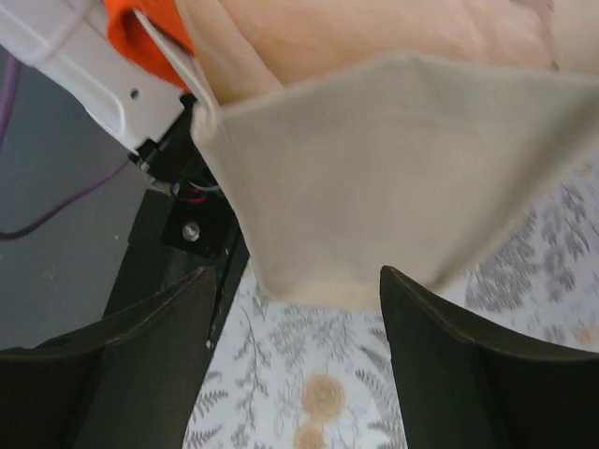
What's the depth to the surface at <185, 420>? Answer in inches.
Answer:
Roughly 4.5 in.
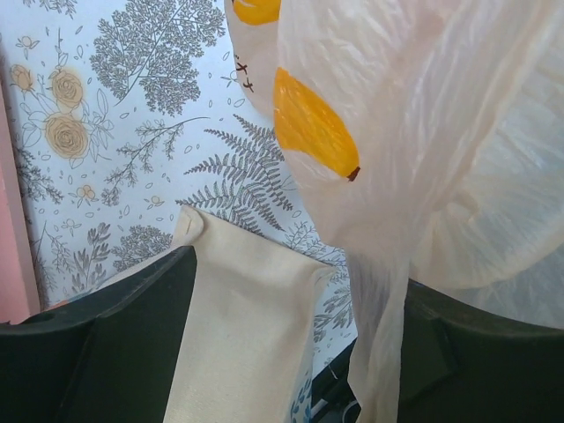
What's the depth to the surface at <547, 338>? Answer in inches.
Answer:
Roughly 1.7 in.
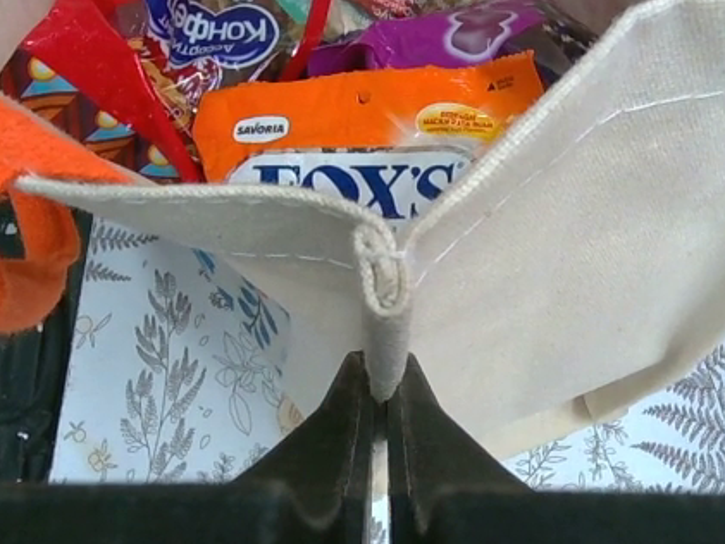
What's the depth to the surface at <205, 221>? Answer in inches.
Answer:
Roughly 4.0 in.
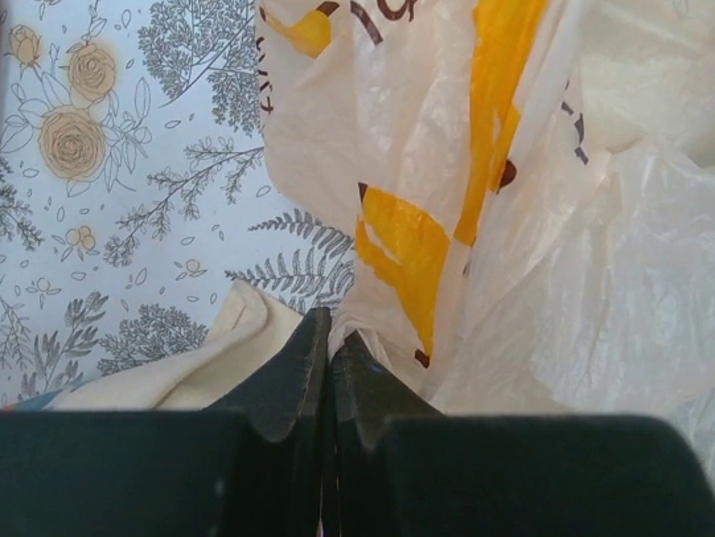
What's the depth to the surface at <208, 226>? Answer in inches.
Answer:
Roughly 11.0 in.
